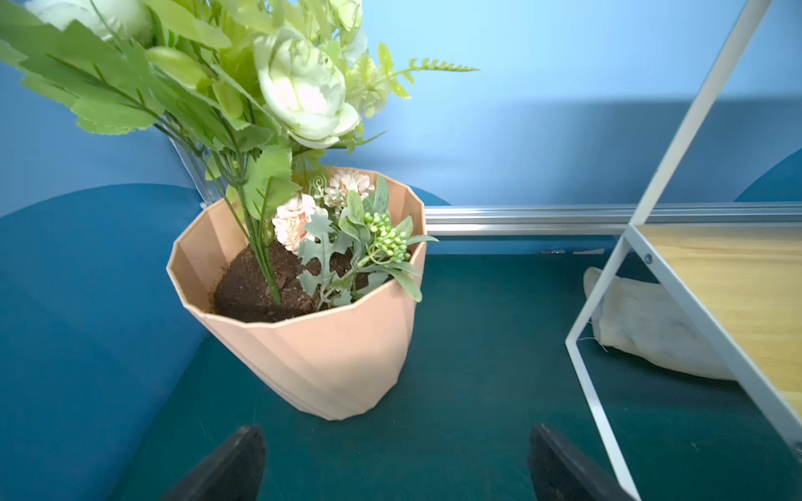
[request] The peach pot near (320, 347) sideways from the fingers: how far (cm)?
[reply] Estimate: 4.6 centimeters to the left.
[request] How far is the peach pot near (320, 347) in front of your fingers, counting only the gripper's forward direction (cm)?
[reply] 6.5 centimeters in the pointing direction.
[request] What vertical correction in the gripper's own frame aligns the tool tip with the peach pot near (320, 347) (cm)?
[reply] Shift 2.9 centimeters down.
